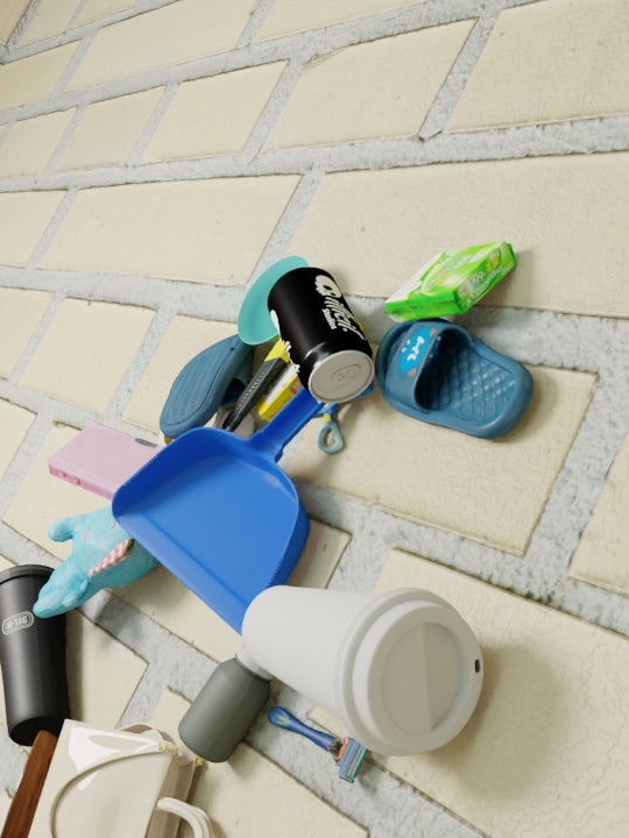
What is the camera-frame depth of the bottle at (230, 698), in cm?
103.0
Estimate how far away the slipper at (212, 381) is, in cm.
129.3
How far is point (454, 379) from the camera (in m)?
0.993
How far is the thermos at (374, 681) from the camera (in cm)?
91.2
